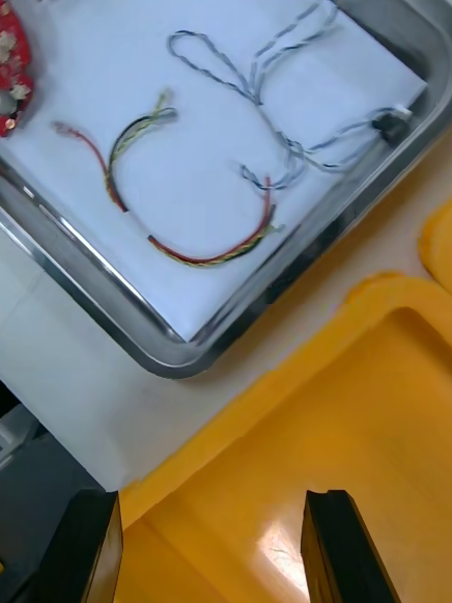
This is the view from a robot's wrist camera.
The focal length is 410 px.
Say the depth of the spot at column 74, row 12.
26.4 cm.
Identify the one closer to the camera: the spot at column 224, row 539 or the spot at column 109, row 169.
The spot at column 109, row 169 is the nearer one.
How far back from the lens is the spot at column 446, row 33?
It's 19.7 cm away.
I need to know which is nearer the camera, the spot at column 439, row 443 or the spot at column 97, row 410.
The spot at column 439, row 443 is closest.
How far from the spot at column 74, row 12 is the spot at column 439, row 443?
I'd say 37.0 cm.
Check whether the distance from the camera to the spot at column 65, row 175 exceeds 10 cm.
Yes.
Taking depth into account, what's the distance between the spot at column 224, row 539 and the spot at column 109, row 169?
29.7 cm or so.
